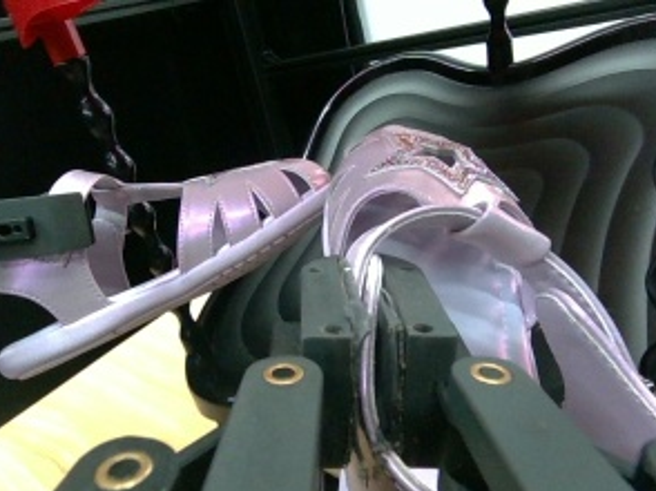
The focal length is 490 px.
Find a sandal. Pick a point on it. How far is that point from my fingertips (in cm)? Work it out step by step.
Where the fingertips would meet: pixel (353, 295), depth: about 11.2 cm
Sandal: pixel (253, 206), depth: about 21.0 cm
Ahead = object depth - fingertip depth = 21.0 - 11.2 = 9.8 cm
Right of the fingertips: about -3.6 cm
Down from the fingertips: about -3.3 cm
Distance = sqrt(ahead^2 + right^2 + down^2) = sqrt(9.8^2 + (-3.6)^2 + (-3.3)^2) = 10.9 cm
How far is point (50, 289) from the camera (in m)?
0.213
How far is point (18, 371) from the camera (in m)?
0.216
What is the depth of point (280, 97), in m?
1.413
